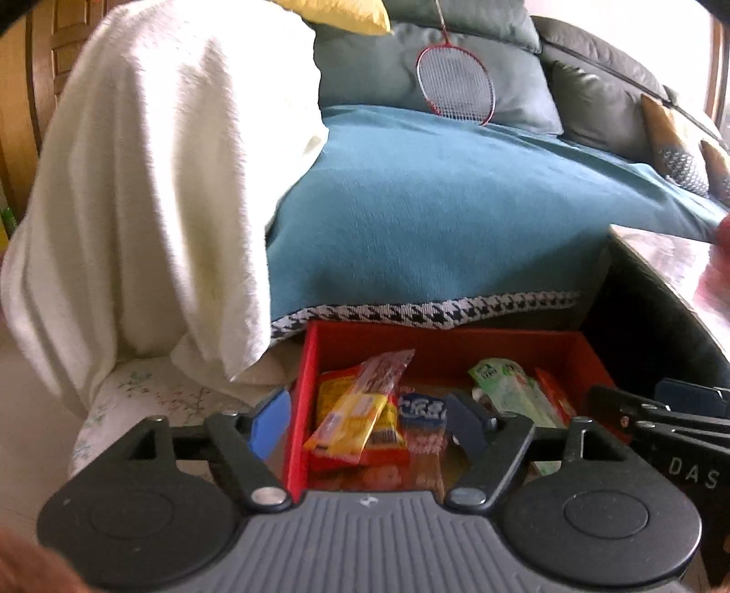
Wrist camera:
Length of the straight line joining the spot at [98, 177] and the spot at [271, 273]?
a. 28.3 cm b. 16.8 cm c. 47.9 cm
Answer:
b
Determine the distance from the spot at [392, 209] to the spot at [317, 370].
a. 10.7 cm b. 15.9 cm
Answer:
b
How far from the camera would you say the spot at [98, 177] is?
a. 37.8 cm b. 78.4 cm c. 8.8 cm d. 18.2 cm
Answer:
d
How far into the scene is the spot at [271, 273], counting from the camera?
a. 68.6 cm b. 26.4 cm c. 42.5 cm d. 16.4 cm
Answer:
b
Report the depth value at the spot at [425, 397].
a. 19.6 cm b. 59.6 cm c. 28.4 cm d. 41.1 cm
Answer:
c
